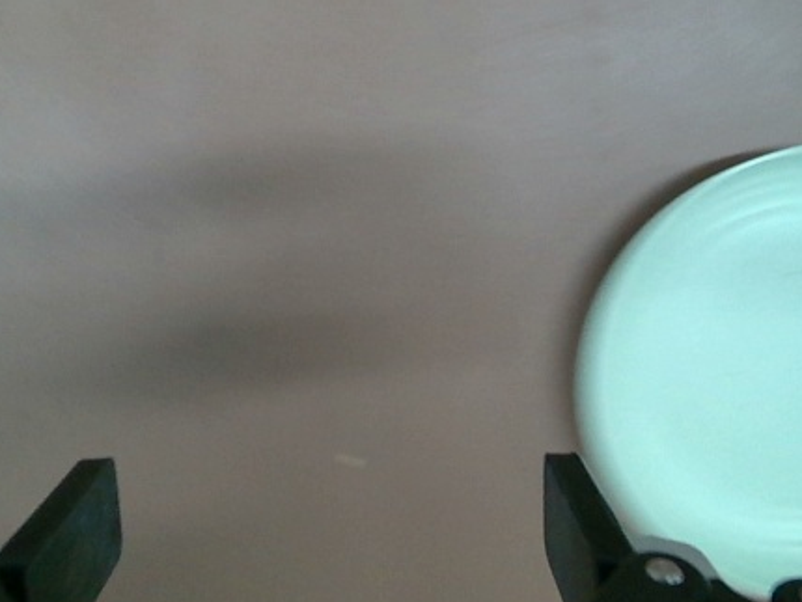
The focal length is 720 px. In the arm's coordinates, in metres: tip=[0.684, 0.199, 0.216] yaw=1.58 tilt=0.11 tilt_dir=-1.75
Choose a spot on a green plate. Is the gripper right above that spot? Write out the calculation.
Green plate: pixel (784, 356)
Going straight down, the gripper lands at: (398, 283)
Gap right in the image ~ 0.194 m
Gap up in the image ~ -0.037 m
Image right, in the arm's axes = (cos(yaw), sin(yaw)) = (cos(1.58), sin(1.58)) = (-0.009, 1.000)
Image up, in the arm's axes = (-sin(yaw), cos(yaw)) = (-1.000, -0.009)
Move = gap right * image right + gap up * image up = 0.194 * (-0.009, 1.000) + (-0.037) * (-1.000, -0.009) = (0.035, 0.194) m
Target = tip + move = (0.684, 0.199) + (0.035, 0.194) = (0.719, 0.393) m
Distance to move = sqrt(0.035**2 + 0.194**2) = 0.197 m
Lined up (within 0.02 m)? 0.197 >= 0.02, so no
